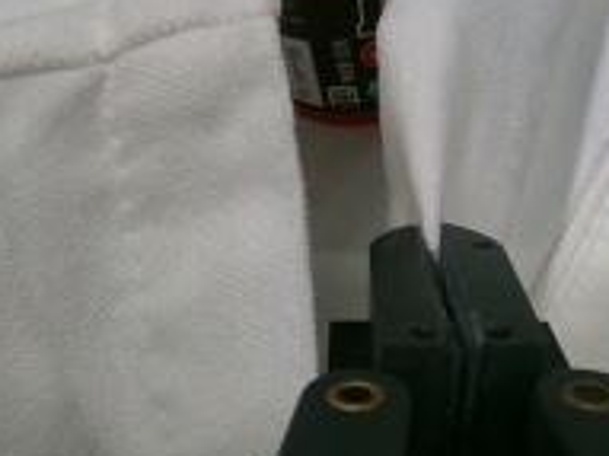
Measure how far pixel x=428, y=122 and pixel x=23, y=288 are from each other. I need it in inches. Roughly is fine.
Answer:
It comes to 3 in.
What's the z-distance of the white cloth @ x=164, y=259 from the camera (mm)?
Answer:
111 mm from the camera.
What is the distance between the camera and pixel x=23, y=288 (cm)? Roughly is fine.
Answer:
Around 11 cm.
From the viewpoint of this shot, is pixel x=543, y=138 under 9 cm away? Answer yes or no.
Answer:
No.
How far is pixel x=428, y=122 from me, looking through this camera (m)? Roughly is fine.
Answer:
Around 0.11 m.
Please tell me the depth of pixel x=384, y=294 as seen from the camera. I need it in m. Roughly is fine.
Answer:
The depth is 0.09 m.
